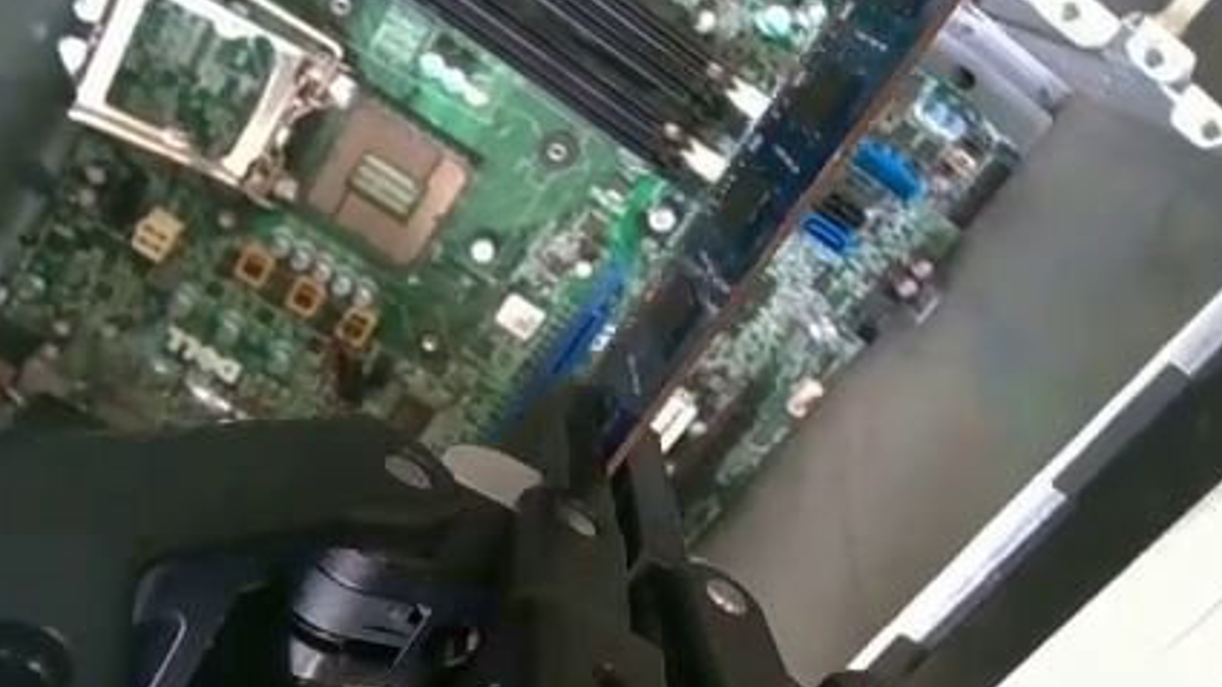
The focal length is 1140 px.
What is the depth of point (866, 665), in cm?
24.8
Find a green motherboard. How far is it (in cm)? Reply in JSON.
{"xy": [421, 257], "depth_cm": 36.1}
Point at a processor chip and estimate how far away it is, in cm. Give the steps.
Pixel: (389, 185)
Edge pixels: (331, 147), (442, 219)
Size in pixels = sqrt((442 - 331)**2 + (219 - 147)**2) = 132 px
True size ~ 3.9 cm
Depth = focal length * true size / size in pixels = 1140 * 3.9 / 132 = 33.7 cm
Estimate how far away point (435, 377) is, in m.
0.38
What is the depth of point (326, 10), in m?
0.33
